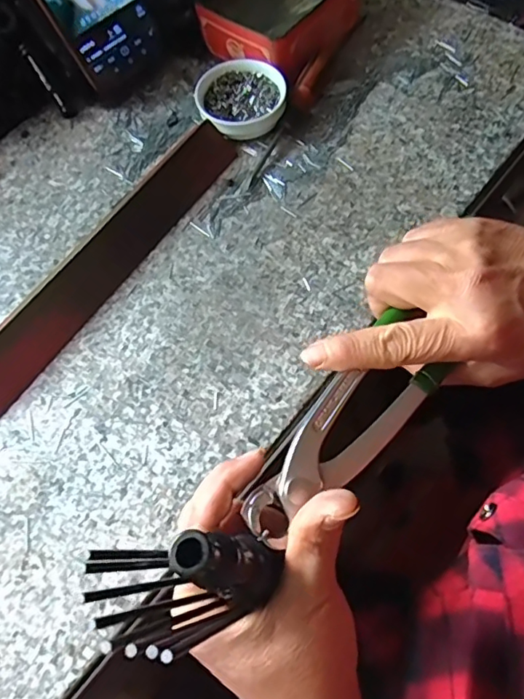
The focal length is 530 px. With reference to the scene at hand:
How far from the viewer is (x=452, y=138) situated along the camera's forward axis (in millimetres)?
412

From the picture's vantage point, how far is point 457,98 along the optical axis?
0.428 metres

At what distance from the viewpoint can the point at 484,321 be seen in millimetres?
224

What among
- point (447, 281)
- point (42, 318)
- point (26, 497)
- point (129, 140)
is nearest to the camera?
point (447, 281)

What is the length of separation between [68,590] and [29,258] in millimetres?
235

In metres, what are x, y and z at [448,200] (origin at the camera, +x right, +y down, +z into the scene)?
(0.142, -0.114, 0.385)

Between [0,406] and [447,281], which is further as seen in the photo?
[0,406]

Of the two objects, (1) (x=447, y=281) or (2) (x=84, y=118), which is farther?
(2) (x=84, y=118)

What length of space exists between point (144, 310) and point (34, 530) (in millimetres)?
151

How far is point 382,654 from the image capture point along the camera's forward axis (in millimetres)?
407

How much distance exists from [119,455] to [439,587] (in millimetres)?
246

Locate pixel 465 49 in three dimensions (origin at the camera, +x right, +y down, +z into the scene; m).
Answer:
(0.185, -0.274, 0.453)

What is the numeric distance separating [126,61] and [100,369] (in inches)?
10.69

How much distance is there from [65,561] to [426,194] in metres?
0.343

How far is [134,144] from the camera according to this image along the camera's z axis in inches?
17.57

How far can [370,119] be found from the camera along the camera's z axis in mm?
429

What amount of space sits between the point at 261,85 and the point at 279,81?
0.016 meters

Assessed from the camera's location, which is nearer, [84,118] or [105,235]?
[105,235]

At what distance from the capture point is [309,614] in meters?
0.214

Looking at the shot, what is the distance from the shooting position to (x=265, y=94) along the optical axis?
1.396ft

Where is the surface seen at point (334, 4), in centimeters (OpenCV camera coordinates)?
(6.5, -30.8, 45.1)

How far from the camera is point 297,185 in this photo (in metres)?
0.409

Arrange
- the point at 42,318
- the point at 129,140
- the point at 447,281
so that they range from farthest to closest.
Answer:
the point at 129,140 > the point at 42,318 > the point at 447,281
